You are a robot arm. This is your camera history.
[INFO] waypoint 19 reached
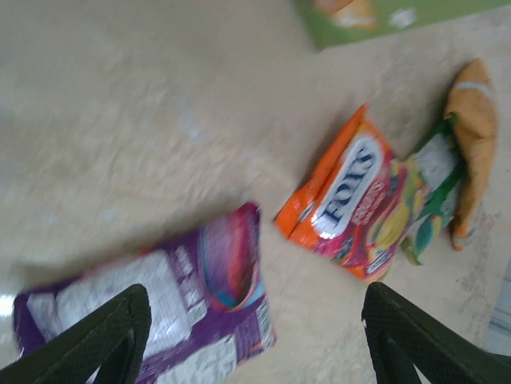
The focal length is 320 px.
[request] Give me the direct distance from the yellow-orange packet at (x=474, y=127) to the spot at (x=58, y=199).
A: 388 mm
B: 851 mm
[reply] A
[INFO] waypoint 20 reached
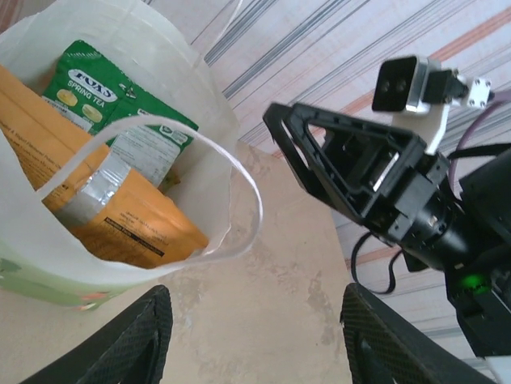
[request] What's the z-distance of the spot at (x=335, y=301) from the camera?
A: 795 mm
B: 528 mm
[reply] A
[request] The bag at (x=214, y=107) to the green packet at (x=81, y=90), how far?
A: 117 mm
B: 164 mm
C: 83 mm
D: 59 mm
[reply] A
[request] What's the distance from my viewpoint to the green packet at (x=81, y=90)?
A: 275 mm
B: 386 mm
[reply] A
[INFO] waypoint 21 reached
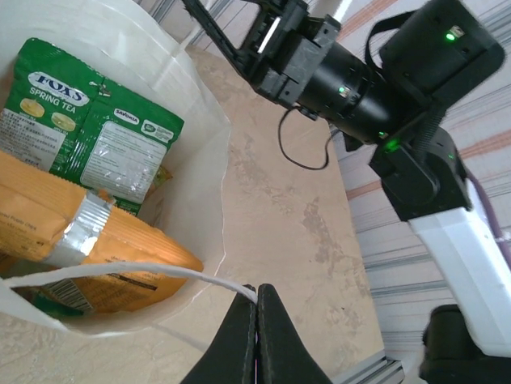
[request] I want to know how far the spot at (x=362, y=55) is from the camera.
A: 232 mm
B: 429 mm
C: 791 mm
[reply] C
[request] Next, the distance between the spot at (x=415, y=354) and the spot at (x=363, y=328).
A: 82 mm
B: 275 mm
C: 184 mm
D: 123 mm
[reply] C
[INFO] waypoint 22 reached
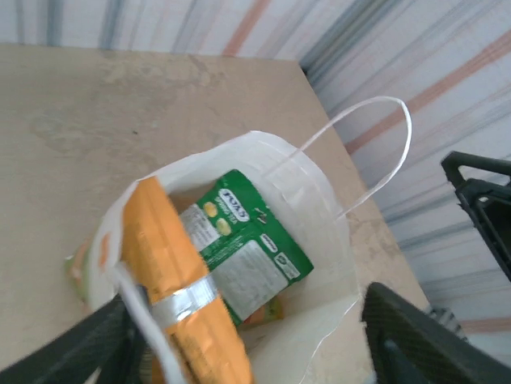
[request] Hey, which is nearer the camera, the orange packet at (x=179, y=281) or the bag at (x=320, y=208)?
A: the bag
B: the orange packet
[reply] B
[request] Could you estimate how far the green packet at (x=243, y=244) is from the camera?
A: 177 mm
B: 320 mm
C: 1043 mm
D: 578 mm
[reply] B
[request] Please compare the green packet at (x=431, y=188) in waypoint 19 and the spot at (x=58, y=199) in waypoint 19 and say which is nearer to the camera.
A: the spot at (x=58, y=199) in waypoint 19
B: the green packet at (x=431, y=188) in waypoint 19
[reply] A
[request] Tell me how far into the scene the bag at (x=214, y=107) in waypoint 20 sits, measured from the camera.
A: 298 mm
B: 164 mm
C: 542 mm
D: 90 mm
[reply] A
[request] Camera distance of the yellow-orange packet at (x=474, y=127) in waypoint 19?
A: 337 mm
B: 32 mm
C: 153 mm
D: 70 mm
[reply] A
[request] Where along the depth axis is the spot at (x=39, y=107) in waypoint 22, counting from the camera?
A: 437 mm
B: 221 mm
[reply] A
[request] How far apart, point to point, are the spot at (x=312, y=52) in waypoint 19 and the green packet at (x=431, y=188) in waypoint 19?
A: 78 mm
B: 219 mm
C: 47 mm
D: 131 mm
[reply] B
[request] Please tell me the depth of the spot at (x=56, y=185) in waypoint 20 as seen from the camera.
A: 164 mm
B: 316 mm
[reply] A
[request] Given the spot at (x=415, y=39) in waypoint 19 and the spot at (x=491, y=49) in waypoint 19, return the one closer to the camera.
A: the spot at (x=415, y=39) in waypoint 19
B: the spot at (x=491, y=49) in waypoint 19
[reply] A
